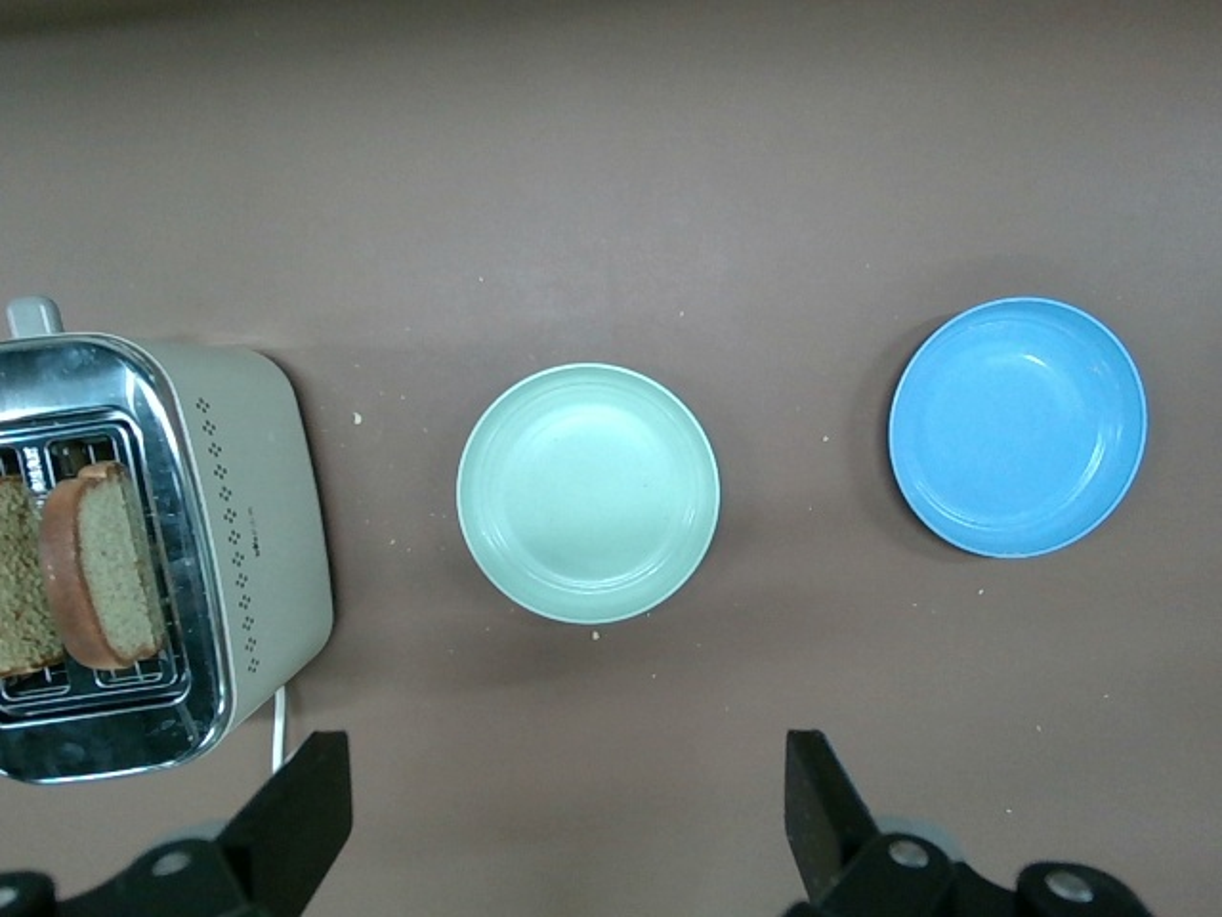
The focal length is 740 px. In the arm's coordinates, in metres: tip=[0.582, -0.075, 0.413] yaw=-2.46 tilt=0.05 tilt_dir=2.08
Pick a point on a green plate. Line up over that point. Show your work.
Green plate: pixel (587, 472)
Spot straight below the gripper: (608, 476)
Error right in the picture ≈ -0.017 m
Error up in the picture ≈ 0.003 m
Picture right, in the arm's axes = (cos(yaw), sin(yaw)) = (cos(-2.46), sin(-2.46)) = (-0.777, -0.630)
Picture up, in the arm's axes = (-sin(yaw), cos(yaw)) = (0.630, -0.777)
Move = error right * picture right + error up * picture up = -0.017 * (-0.777, -0.630) + 0.003 * (0.630, -0.777) = (0.015, 0.008) m
Target = tip + move = (0.582, -0.075) + (0.015, 0.008) = (0.597, -0.067) m
Distance to move = sqrt(0.015^2 + 0.008^2) = 0.017 m
Lined up before moving (within 0.02 m)? 0.017 < 0.02, so yes
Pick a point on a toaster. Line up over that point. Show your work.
Toaster: pixel (201, 421)
Spot straight below the gripper: (608, 476)
Error right in the picture ≈ -0.231 m
Error up in the picture ≈ 0.058 m
Picture right, in the arm's axes = (cos(yaw), sin(yaw)) = (cos(-2.46), sin(-2.46)) = (-0.777, -0.630)
Picture up, in the arm's axes = (-sin(yaw), cos(yaw)) = (0.630, -0.777)
Move = error right * picture right + error up * picture up = -0.231 * (-0.777, -0.630) + 0.058 * (0.630, -0.777) = (0.216, 0.100) m
Target = tip + move = (0.582, -0.075) + (0.216, 0.100) = (0.798, 0.025) m
Distance to move = sqrt(0.216^2 + 0.100^2) = 0.238 m
Lined up before moving (within 0.02 m)? 0.238 >= 0.02, so no
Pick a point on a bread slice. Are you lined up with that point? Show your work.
Bread slice: pixel (96, 553)
Spot straight below the gripper: (608, 476)
Error right in the picture ≈ -0.255 m
Error up in the picture ≈ -0.003 m
Picture right, in the arm's axes = (cos(yaw), sin(yaw)) = (cos(-2.46), sin(-2.46)) = (-0.777, -0.630)
Picture up, in the arm's axes = (-sin(yaw), cos(yaw)) = (0.630, -0.777)
Move = error right * picture right + error up * picture up = -0.255 * (-0.777, -0.630) + (-0.003) * (0.630, -0.777) = (0.196, 0.163) m
Target = tip + move = (0.582, -0.075) + (0.196, 0.163) = (0.778, 0.088) m
Distance to move = sqrt(0.196^2 + 0.163^2) = 0.255 m
Lined up (within 0.02 m)? 0.255 >= 0.02, so no
